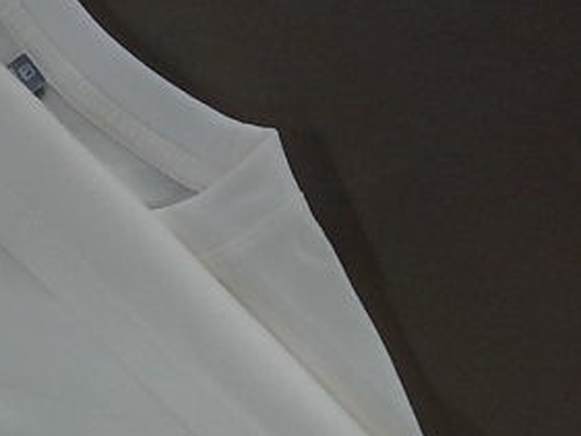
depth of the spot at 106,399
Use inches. 13.1 in.
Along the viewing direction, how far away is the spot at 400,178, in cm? 31.2 cm.
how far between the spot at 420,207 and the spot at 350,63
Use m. 0.052 m.
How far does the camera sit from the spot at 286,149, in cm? 31.9 cm.
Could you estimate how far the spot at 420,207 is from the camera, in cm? 31.1 cm.
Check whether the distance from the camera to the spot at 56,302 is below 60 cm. Yep.
